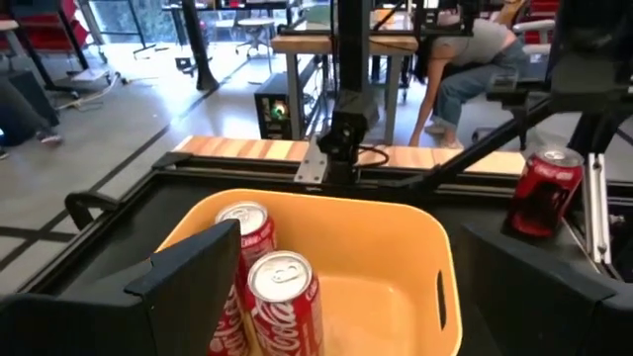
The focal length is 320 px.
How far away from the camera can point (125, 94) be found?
3.613 m

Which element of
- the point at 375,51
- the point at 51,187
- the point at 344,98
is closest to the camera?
the point at 344,98

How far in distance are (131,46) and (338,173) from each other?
528.0cm

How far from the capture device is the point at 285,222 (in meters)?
0.392

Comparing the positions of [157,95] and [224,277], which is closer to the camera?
[224,277]

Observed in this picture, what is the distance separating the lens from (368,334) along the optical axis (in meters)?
0.352

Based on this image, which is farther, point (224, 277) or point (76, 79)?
point (76, 79)

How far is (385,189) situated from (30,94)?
3.472m

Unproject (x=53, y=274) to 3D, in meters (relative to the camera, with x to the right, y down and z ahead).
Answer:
(-0.364, 0.128, 0.434)

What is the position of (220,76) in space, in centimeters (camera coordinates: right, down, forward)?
(-122.9, -129.1, 394.1)

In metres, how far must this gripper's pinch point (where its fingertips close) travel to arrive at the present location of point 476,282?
0.041

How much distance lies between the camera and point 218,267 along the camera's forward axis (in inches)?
3.44

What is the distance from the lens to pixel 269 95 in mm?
2118

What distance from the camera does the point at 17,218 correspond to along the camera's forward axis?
1.884 metres

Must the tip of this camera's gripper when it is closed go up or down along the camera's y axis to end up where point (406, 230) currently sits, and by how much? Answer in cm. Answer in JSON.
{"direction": "down", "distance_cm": 3.7}

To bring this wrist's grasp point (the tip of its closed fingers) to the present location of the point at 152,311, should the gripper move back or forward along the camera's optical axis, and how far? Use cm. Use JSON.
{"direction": "back", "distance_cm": 5.0}

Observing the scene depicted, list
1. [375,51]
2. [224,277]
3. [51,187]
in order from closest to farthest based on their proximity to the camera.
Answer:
[224,277]
[375,51]
[51,187]

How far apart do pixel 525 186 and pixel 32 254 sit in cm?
216.3

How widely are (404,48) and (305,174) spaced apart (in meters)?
1.372

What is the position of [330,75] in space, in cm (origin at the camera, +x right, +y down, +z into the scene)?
(10.9, -102.6, 311.3)

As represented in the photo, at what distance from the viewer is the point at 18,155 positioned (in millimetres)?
2522

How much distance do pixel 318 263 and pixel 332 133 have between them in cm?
21.1

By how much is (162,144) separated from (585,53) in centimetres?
275.0

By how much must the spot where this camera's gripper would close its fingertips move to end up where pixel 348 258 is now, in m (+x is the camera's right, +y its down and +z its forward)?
(0.027, 0.079, 0.296)

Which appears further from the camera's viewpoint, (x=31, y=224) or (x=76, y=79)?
(x=76, y=79)

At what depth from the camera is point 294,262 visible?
0.288 metres

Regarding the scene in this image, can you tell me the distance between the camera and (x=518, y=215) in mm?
472
